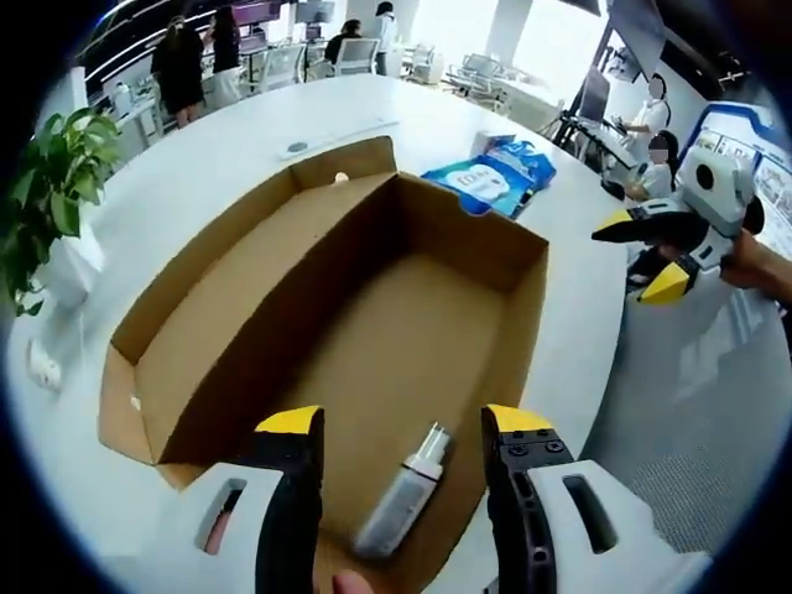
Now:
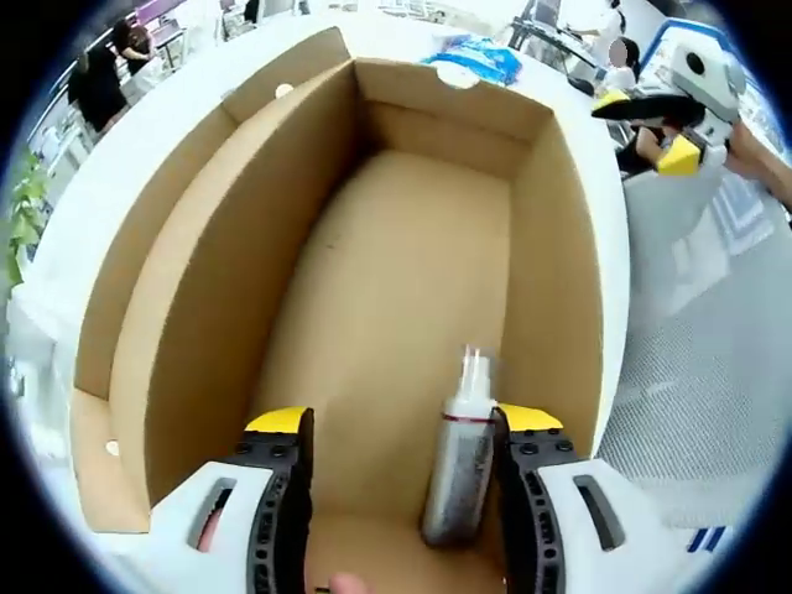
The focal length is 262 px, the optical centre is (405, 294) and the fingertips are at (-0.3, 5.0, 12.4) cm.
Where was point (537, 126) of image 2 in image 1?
[533, 255]
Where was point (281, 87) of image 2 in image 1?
[339, 174]
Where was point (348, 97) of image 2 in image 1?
[389, 203]
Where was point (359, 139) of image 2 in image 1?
[394, 237]
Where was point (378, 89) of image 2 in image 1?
[412, 202]
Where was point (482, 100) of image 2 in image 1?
[489, 228]
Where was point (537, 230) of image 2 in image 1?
[508, 349]
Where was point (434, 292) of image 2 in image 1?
[420, 378]
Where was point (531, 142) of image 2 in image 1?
[526, 268]
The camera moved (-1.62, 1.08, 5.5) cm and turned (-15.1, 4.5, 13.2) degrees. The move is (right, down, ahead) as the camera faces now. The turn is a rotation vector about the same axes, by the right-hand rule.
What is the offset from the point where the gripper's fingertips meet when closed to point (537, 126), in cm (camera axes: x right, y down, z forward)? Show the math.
Same point in image 1: (533, 255)
Lens distortion: too large to triangulate
Estimated depth ≈ 14.9 cm
Right of the camera ≈ 10.0 cm
Down from the camera ≈ -12.7 cm
Offset = (right, down, depth) - fingertips = (10.0, -12.7, 14.9) - (-0.3, 5.0, 12.4) = (10.3, -17.7, 2.5) cm
Between the fingers? no
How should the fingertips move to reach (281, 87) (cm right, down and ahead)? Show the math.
Same point in image 1: (339, 174)
Lens distortion: too large to triangulate
Estimated depth ≈ 15.5 cm
Right of the camera ≈ -10.9 cm
Down from the camera ≈ -18.2 cm
Offset = (right, down, depth) - fingertips = (-10.9, -18.2, 15.5) - (-0.3, 5.0, 12.4) = (-10.6, -23.2, 3.1) cm
Between the fingers? no
